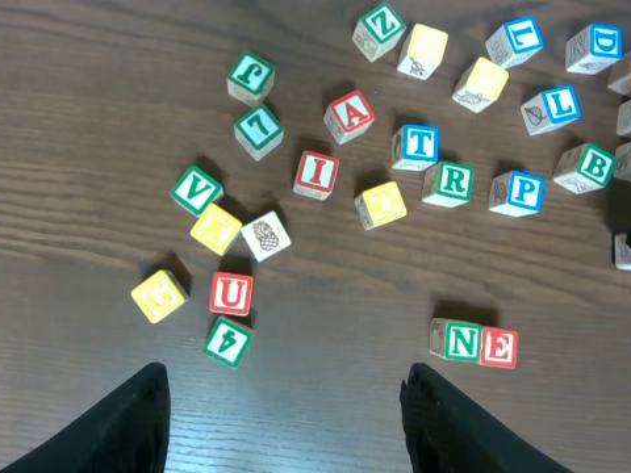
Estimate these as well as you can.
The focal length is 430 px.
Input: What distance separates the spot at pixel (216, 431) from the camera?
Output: approximately 34.1 centimetres
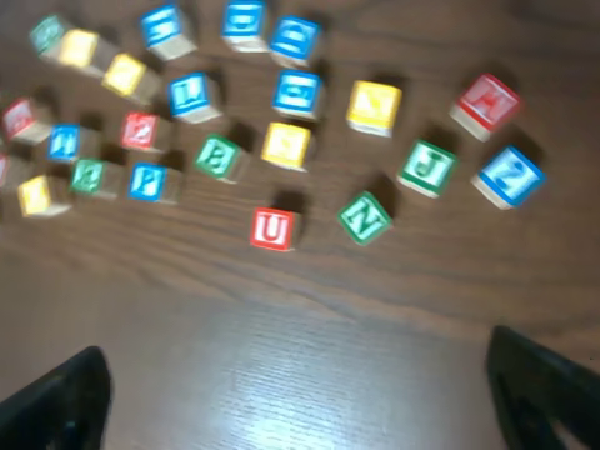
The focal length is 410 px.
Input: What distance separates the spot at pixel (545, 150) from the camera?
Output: approximately 29.8 centimetres
